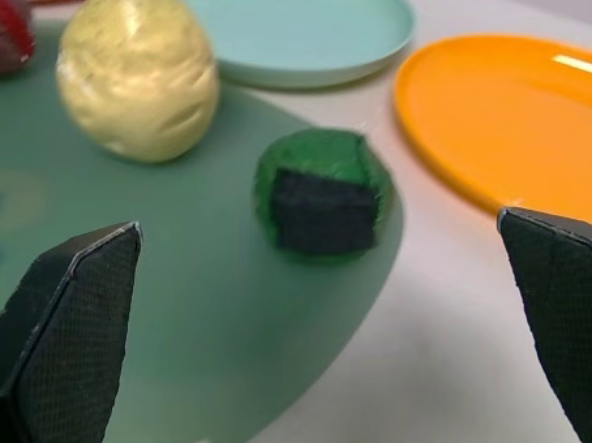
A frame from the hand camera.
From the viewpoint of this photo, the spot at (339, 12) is 39.5 cm away.
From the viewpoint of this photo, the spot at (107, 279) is 8.2 cm away.
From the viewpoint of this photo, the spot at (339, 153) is 19.6 cm away.
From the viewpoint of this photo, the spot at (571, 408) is 8.2 cm away.
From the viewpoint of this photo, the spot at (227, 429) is 16.8 cm away.
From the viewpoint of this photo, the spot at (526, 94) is 33.8 cm away.
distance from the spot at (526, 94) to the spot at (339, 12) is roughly 15.1 cm
